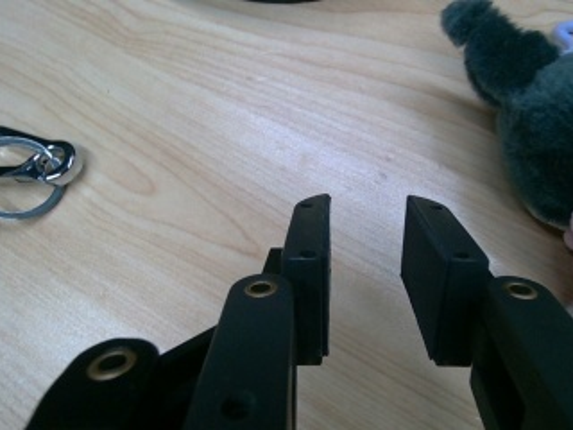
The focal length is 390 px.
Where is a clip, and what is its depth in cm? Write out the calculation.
Location: (52, 165)
Edge pixels: (19, 131), (19, 217)
Apparent span = 217 - 131 = 86 px
Physical span: about 3.3 cm
Depth = focal length * physical span / apparent span = 390 * 3.3 / 86 = 15.0 cm
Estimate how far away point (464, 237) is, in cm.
8.2
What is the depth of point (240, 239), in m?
0.14
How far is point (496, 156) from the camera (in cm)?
15.0
